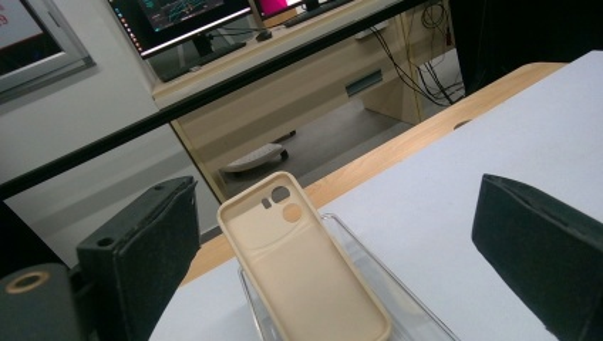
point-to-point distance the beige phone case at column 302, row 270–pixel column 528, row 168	11.2 inches
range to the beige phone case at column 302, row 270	10.6 inches
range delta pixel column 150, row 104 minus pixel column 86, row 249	45.9 inches
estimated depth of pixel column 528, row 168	13.8 inches
